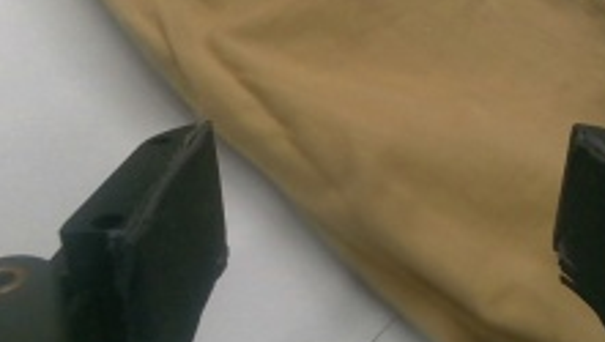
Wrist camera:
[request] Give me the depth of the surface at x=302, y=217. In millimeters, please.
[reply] 187
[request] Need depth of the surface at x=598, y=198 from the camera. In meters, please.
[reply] 0.096
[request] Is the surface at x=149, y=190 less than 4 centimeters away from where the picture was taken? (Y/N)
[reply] N.
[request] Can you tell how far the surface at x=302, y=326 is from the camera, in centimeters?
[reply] 16.6
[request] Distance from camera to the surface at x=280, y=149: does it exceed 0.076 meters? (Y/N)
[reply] Y.
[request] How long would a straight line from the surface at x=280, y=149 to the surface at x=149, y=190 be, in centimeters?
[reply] 9.9
